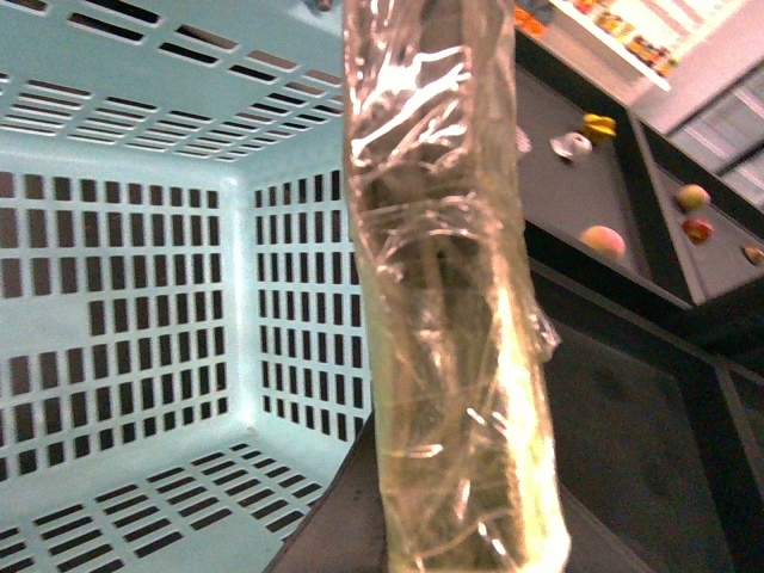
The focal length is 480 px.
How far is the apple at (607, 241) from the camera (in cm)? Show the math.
Actual size: about 8.8 cm
Opposite edges: (586, 229), (624, 252)
Apparent size = sqrt((624 - 586)^2 + (252 - 229)^2) = 44 px
Depth = focal length * actual size / apparent size = 480 * 8.8 / 44 = 96.0 cm
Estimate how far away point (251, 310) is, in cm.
35.6
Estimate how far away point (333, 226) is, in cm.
29.8
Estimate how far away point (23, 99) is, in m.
0.21
